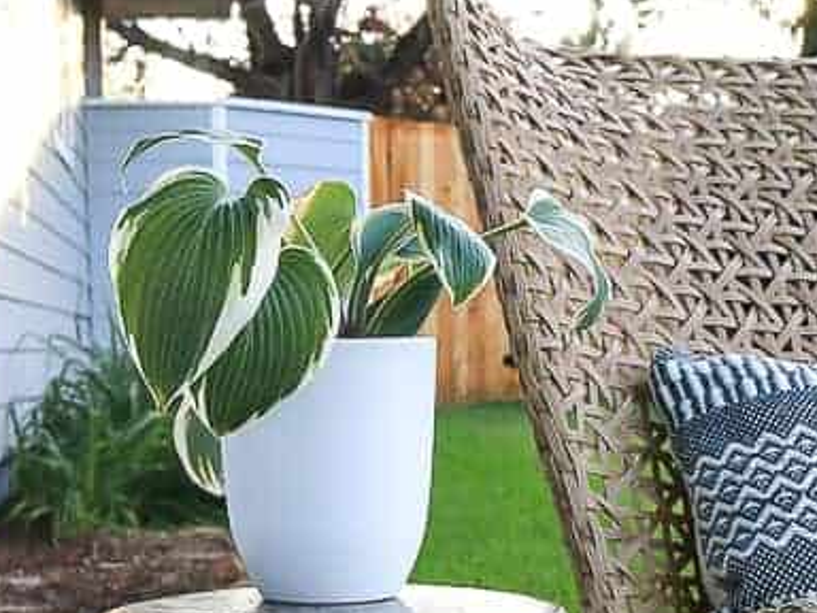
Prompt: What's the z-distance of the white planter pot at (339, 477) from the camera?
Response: 202.0 cm

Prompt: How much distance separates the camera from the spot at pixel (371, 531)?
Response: 203.4 cm

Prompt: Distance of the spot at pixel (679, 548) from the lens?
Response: 247.5 cm

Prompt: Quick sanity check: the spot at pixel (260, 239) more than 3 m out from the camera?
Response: no

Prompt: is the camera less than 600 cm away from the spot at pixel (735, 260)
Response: yes

